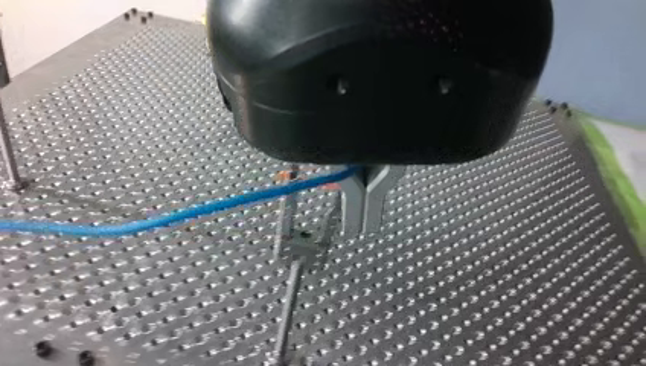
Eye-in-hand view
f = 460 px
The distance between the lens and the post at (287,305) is 30.9 centimeters.
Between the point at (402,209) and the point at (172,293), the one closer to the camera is the point at (172,293).
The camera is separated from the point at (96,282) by 36.9 centimeters.
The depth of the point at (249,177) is 51.5 centimeters.
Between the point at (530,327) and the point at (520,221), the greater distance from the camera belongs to the point at (520,221).
